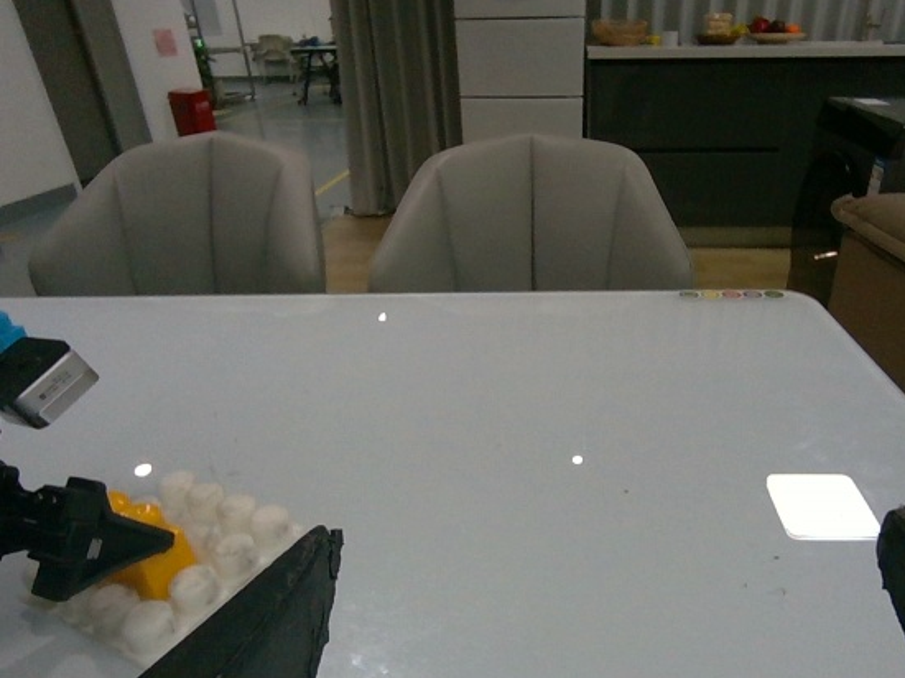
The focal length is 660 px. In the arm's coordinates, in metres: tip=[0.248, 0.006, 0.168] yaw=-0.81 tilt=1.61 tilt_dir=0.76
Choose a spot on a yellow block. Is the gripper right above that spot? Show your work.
Yellow block: pixel (148, 576)
Where the gripper would land: below the image
Offset right in the image ≈ -0.240 m
Offset up in the image ≈ 0.211 m
Image right, in the arm's axes = (cos(yaw), sin(yaw)) = (cos(-0.81), sin(-0.81)) = (0.689, -0.724)
Image up, in the arm's axes = (-sin(yaw), cos(yaw)) = (0.724, 0.689)
Move = offset right × image right + offset up × image up = -0.240 × (0.689, -0.724) + 0.211 × (0.724, 0.689) = (-0.013, 0.319) m
Goal = tip + move = (0.248, 0.006) + (-0.013, 0.319) = (0.235, 0.325) m
Distance to move = √((-0.013)² + 0.319²) = 0.319 m
Lined up (within 0.02 m)? 0.319 ≥ 0.02, so no
